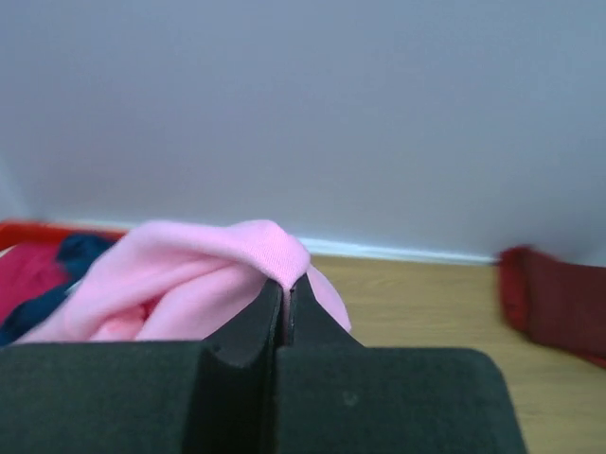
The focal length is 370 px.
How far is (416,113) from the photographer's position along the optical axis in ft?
1.80

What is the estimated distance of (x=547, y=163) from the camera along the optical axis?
0.64 metres

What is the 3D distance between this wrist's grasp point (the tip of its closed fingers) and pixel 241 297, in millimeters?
22

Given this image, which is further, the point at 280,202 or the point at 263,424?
the point at 280,202

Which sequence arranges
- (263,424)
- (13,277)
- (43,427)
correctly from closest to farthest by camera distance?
(43,427), (263,424), (13,277)

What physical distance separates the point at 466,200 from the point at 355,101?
12.38 inches

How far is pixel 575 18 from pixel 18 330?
0.79 metres

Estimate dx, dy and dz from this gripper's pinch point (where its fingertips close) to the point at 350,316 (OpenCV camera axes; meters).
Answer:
(0.090, 0.137, 0.532)

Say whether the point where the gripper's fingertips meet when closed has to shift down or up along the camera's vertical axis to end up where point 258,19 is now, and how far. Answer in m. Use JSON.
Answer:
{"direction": "up", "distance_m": 0.273}

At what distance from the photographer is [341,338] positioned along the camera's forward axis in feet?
0.27

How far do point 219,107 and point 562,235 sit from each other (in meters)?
0.76

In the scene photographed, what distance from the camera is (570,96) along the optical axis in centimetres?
53.9

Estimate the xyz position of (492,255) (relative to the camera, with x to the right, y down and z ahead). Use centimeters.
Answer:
(42.8, 5.6, 84.2)

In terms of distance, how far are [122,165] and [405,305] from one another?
1.862 ft

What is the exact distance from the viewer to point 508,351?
700 millimetres

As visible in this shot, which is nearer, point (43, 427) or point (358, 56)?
point (43, 427)

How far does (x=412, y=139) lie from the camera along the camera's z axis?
1.925 ft

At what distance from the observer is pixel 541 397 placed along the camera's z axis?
0.65 m

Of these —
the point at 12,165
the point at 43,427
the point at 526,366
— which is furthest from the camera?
the point at 526,366

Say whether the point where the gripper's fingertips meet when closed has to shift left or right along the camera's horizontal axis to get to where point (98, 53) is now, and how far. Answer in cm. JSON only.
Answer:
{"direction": "left", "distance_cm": 25.5}

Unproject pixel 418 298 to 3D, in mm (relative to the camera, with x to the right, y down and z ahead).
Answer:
(224, 133, 738)

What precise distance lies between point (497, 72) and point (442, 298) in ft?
1.42

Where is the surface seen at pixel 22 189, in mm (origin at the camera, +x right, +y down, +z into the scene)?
(-490, -73, 634)

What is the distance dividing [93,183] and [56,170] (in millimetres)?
57

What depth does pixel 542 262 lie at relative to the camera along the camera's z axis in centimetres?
79.5

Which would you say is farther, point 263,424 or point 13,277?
point 13,277

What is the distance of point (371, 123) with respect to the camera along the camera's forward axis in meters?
0.56
